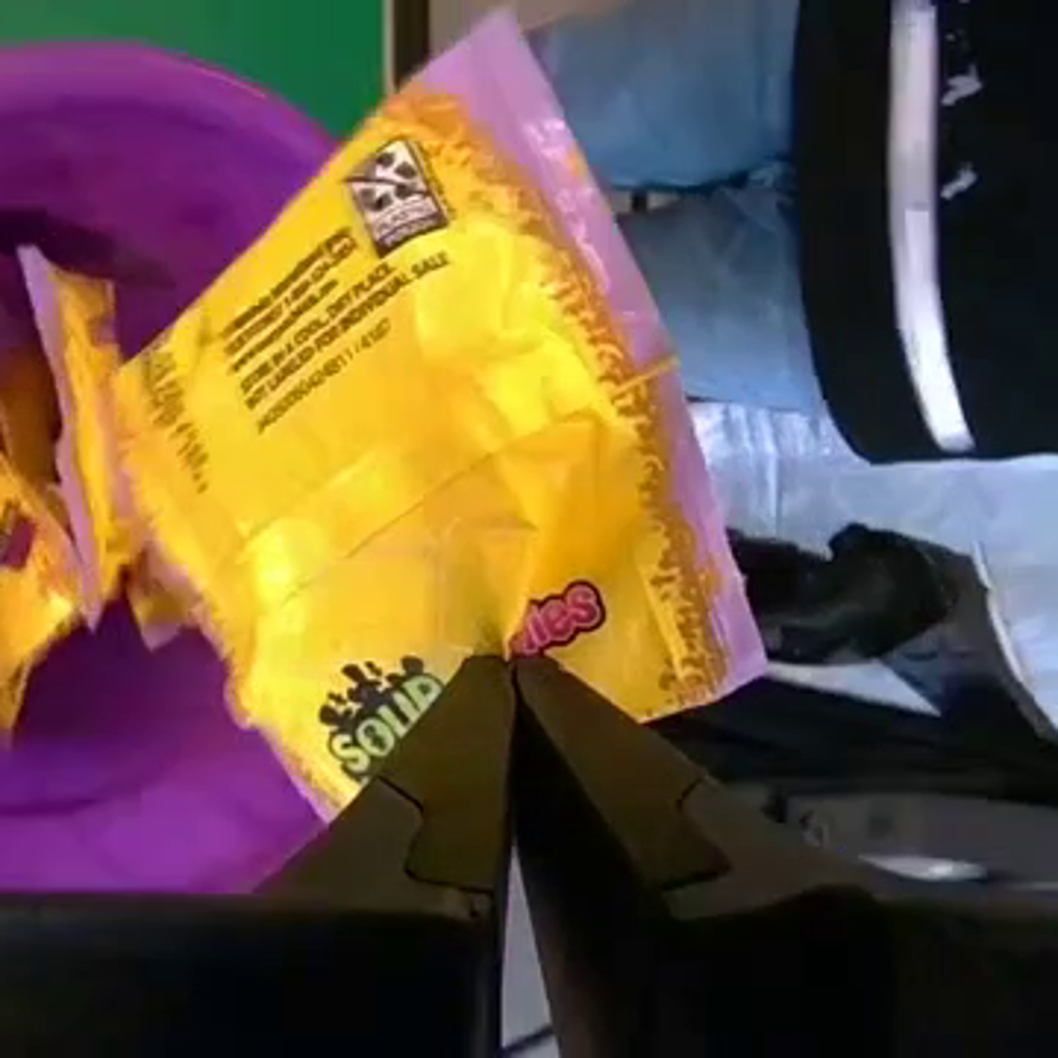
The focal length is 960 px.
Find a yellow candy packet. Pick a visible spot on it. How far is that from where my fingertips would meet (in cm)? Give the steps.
Where the fingertips would meet: pixel (517, 703), depth ≈ 11.0 cm
Yellow candy packet: pixel (407, 445), depth ≈ 11.2 cm
Ahead = object depth - fingertip depth = 11.2 - 11.0 = 0.2 cm
Right of the fingertips ≈ -1.3 cm
Down from the fingertips ≈ -3.0 cm
Straight-line distance = √(ahead² + right² + down²) = √(0.2² + (-1.3)² + (-3.0)²) = 3.3 cm
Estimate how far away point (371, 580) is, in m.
0.112
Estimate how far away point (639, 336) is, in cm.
10.7
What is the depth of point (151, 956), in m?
0.035
